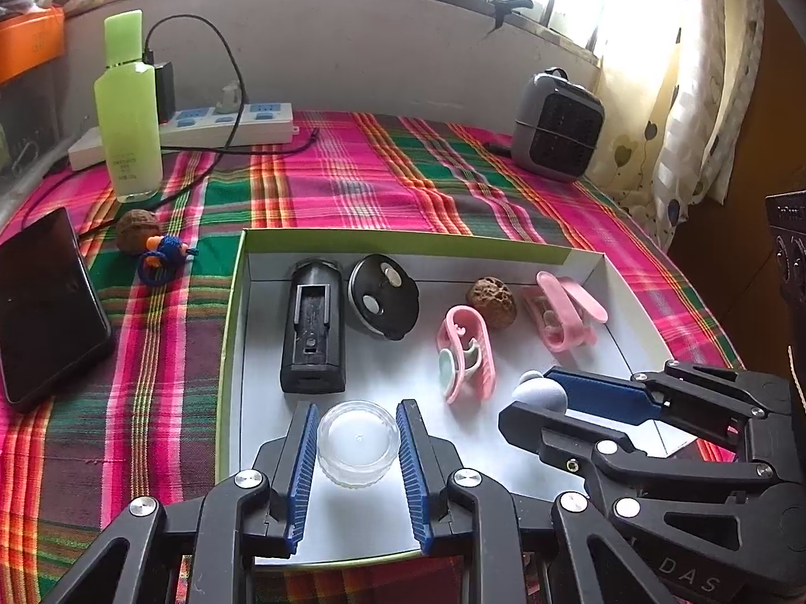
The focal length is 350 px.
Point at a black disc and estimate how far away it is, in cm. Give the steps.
Position in the image: (384, 304)
Opposite edges: (355, 264), (412, 328)
Size in pixels = sqrt((412 - 355)**2 + (328 - 264)**2) = 86 px
Physical size ~ 4.1 cm
Depth = focal length * physical size / size in pixels = 350 * 4.1 / 86 = 16.7 cm
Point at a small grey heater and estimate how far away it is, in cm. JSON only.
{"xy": [555, 126], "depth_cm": 32.3}
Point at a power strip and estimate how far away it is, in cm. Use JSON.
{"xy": [228, 123], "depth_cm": 29.3}
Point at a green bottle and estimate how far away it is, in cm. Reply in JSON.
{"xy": [128, 115], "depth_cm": 18.3}
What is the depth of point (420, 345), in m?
0.17
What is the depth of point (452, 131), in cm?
43.1
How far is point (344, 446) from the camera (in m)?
0.11
